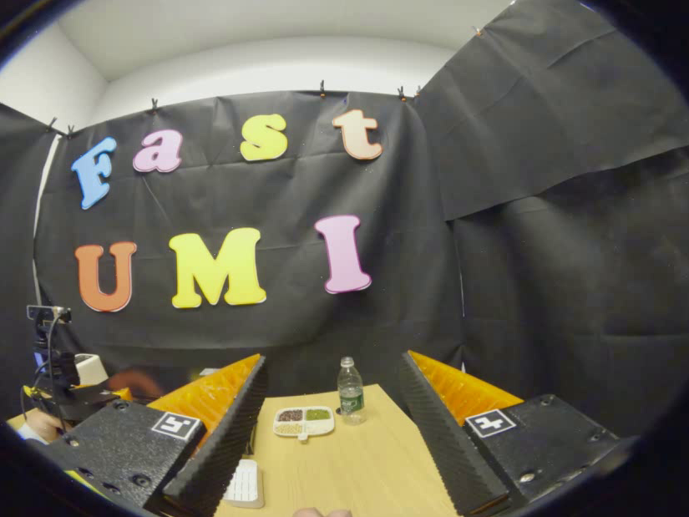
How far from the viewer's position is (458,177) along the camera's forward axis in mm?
961

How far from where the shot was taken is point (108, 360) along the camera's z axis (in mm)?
627

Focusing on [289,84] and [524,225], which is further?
[289,84]

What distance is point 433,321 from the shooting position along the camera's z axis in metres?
1.038

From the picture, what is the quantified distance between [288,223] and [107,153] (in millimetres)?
953

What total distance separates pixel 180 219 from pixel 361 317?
82.1 cm

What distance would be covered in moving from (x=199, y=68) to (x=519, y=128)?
1.581 m

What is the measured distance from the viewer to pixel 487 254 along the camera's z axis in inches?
34.33

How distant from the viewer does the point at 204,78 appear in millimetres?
982

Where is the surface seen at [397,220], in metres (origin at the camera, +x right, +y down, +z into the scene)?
(0.217, -0.173, 1.081)

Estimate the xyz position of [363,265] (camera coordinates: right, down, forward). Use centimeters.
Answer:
(7.4, 2.9, 102.8)

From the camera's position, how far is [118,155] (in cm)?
77.7

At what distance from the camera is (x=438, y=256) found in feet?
3.508

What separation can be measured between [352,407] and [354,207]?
80.1cm

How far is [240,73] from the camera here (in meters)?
1.060

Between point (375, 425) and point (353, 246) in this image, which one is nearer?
point (375, 425)

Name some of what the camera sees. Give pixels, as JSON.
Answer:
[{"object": "counter", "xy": [362, 463]}]

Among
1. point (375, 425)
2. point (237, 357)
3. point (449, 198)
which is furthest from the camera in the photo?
point (449, 198)
